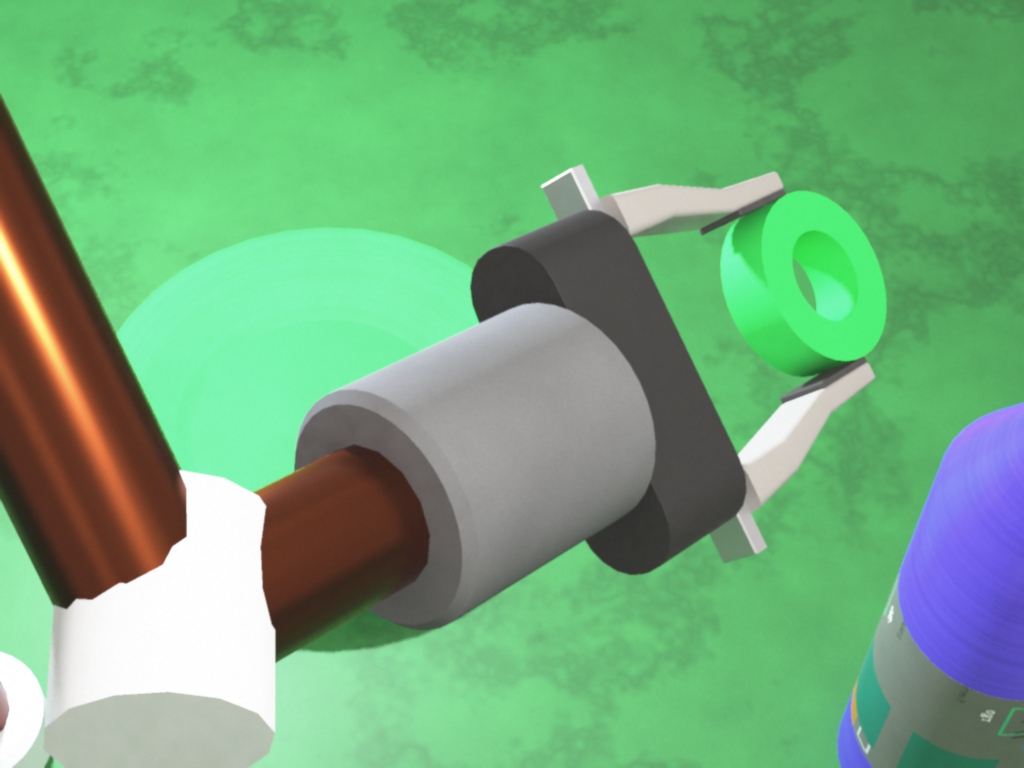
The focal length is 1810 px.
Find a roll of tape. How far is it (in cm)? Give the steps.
Pixel: (778, 297)
Edges: (764, 206), (842, 363)
Size in pixels = sqrt((842 - 764)^2 + (363 - 206)^2) = 175 px
Physical size: about 5.8 cm
Depth = focal length * physical size / size in pixels = 1810 * 5.8 / 175 = 60.0 cm
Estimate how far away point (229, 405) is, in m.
0.966
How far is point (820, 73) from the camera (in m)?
1.117
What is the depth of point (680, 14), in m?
1.145
